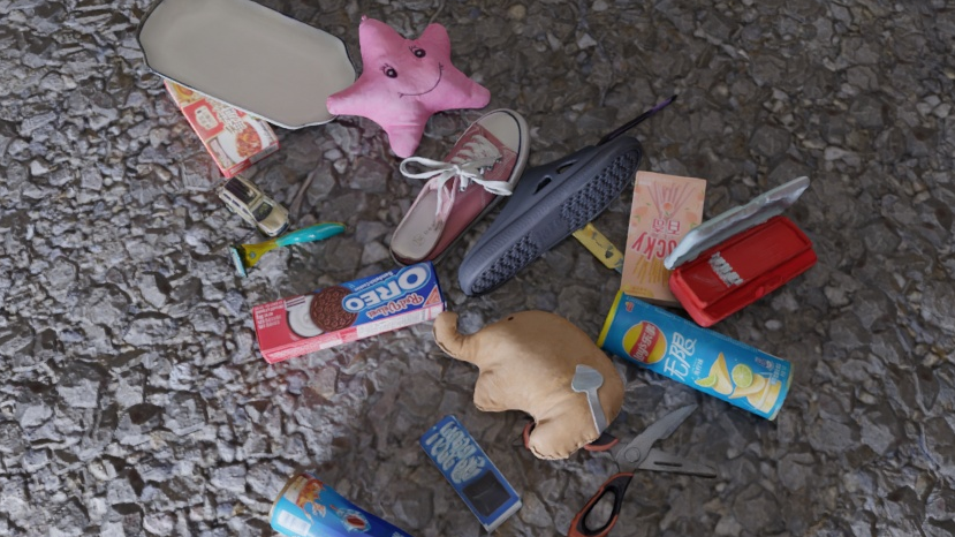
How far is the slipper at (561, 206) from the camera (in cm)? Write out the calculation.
Opposite edges: (457, 276), (641, 145)
Physical size across the view ≈ 26.0 cm
Apparent size = √((641 - 457)² + (276 - 145)²) = 226 px
Focal length ≈ 1060 px
Depth = focal length · physical size / apparent size = 1060 · 26.0 / 226 = 121.9 cm
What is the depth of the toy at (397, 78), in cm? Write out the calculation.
Opposite edges: (359, 22), (488, 104)
Physical size across the view ≈ 18.7 cm
Apparent size = √((488 - 359)² + (104 - 22)²) = 153 px
Depth = focal length · physical size / apparent size = 1060 · 18.7 / 153 = 129.6 cm
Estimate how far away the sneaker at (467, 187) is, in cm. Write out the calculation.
Opposite edges: (389, 246), (527, 123)
Physical size across the view ≈ 21.7 cm
Apparent size = √((527 - 389)² + (246 - 123)²) = 185 px
Depth = focal length · physical size / apparent size = 1060 · 21.7 / 185 = 124.3 cm
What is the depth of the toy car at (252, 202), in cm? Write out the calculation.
Opposite edges: (223, 182), (286, 230)
Physical size across the view ≈ 9.2 cm
Apparent size = √((286 - 223)² + (230 - 182)²) = 79 px
Depth = focal length · physical size / apparent size = 1060 · 9.2 / 79 = 123.4 cm
